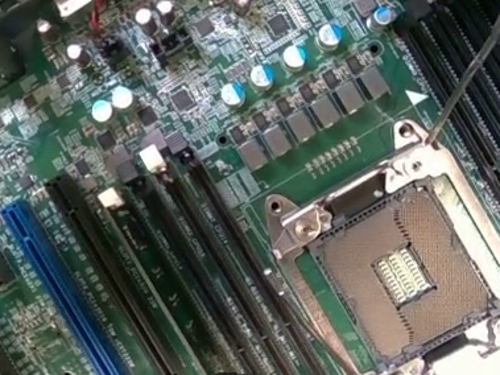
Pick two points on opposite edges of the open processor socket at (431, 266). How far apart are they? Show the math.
Physical size: about 7.8 cm
Edges: (318, 334), (495, 229)
Apparent size = sqrt((495 - 318)^2 + (334 - 229)^2) = 206 px
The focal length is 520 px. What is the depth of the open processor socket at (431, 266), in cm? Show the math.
Depth = focal length * physical size / apparent size = 520 * 7.8 / 206 = 19.7 cm
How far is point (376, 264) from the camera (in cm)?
19.9
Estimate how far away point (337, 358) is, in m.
0.201
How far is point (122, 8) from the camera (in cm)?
20.2
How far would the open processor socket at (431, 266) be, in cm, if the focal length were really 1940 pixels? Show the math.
Depth = focal length * physical size / apparent size = 1940 * 7.8 / 206 = 73.5 cm
